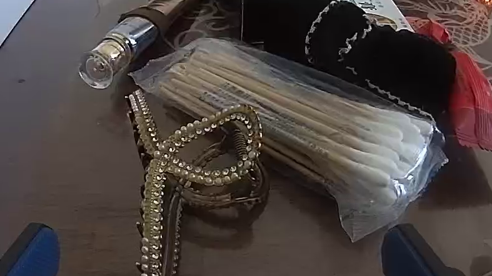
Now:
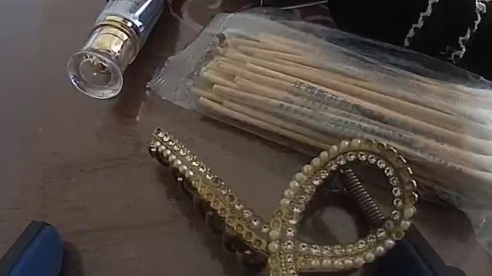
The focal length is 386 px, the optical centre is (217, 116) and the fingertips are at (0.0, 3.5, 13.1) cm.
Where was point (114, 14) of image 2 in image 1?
[117, 33]
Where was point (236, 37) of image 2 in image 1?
[200, 52]
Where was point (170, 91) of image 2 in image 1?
[144, 82]
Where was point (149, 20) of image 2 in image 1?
[143, 42]
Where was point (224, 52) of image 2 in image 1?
[188, 59]
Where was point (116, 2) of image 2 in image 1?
[120, 25]
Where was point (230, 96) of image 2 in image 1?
[184, 91]
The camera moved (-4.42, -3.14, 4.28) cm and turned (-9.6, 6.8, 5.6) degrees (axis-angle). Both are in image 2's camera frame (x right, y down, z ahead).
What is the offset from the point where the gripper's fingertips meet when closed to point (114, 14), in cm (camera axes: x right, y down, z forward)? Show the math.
Same point in image 1: (117, 33)
Lens distortion: small
Without the rotation = (117, 33) rotated by (9.6, -6.8, -5.6) degrees = (48, -29)
Parallax in x = 48 - 114 = -66 px
Pixels from centre = 48 - 217 = -169 px
Depth = (focal length · move right - pixels from centre · move ahead) / parallax = (386 · (-4.42) - (-169) · 4.28) / (-66) = (-1706.12 - (-723.32)) / (-66) = -982.8 / (-66) = 14.9 cm
Right of the camera ≈ -4.2 cm
Down from the camera ≈ -4.2 cm
Offset = (right, down, depth) - fingertips = (-4.2, -4.2, 14.9) - (0.0, 3.5, 13.1) = (-4.2, -7.7, 1.8) cm
Between the fingers? no
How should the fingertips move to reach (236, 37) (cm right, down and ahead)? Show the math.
Same point in image 1: (200, 52)
Lens distortion: small
Without the rotation = (200, 52) rotated by (9.6, -6.8, -5.6) degrees = (142, -14)
Parallax in x = 142 - 236 = -94 px
Pixels from centre = 142 - 217 = -75 px
Depth = (focal length · move right - pixels from centre · move ahead) / parallax = (386 · (-4.42) - (-75) · 4.28) / (-94) = (-1706.12 - (-321)) / (-94) = -1385.12 / (-94) = 14.7 cm
Right of the camera = (x - centre x) · depth / focal length = (236 - 217) · 14.7 / 386 = 0.7 cm
Down from the camera = (y - centre y) · depth / focal length = (37 - 116) · 14.7 / 386 = -3.0 cm
Offset = (right, down, depth) - fingertips = (0.7, -3.0, 14.7) - (0.0, 3.5, 13.1) = (0.7, -6.5, 1.6) cm
Between the fingers? no
